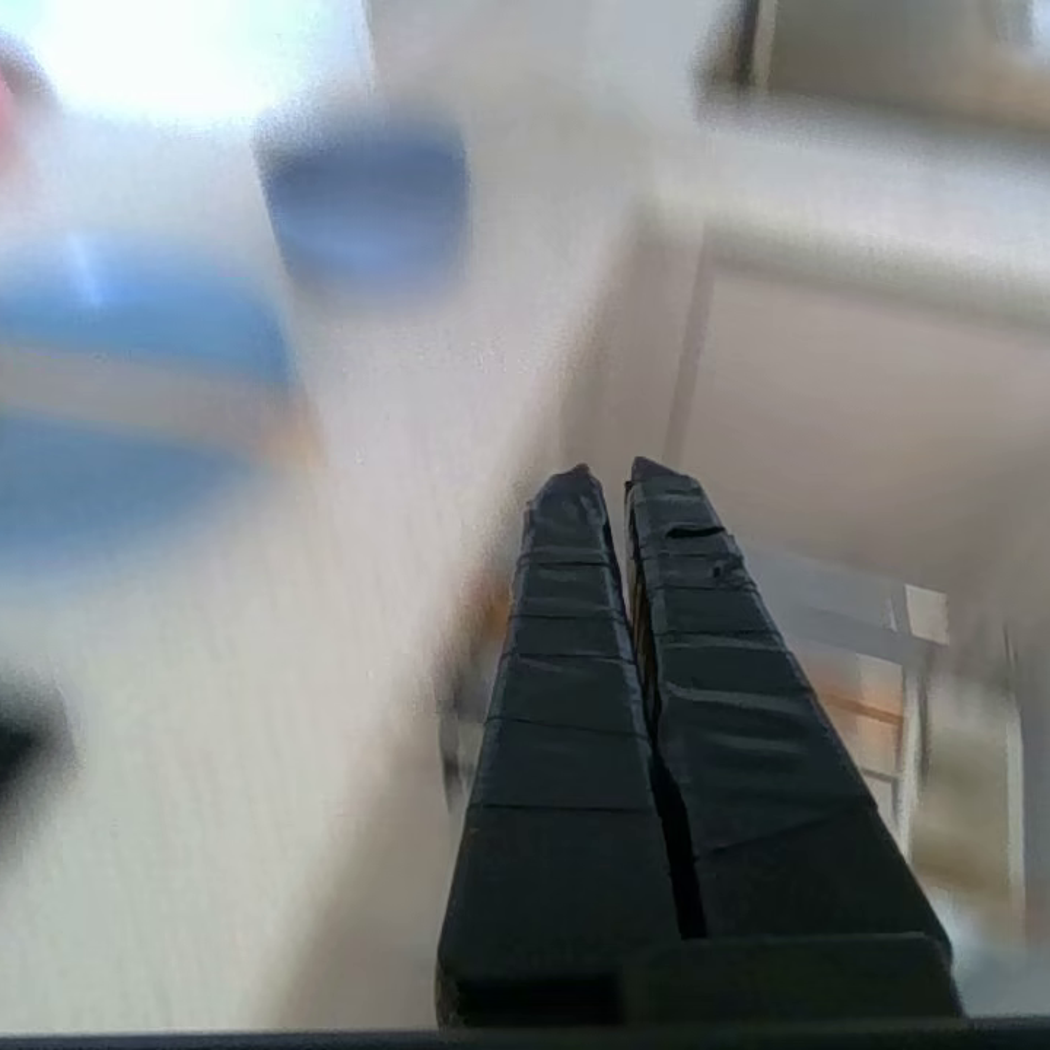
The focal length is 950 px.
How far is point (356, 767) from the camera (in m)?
0.315
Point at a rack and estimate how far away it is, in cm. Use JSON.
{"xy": [880, 686], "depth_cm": 65.8}
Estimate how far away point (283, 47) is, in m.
0.582
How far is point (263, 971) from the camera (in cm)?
27.4
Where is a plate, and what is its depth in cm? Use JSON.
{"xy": [50, 425], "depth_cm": 40.9}
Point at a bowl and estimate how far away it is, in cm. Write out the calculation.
Location: (368, 197)
Opposite edges: (269, 204), (468, 204)
Apparent size = 468 - 269 = 199 px
Physical size: about 10.3 cm
Depth = focal length * physical size / apparent size = 950 * 10.3 / 199 = 49.2 cm
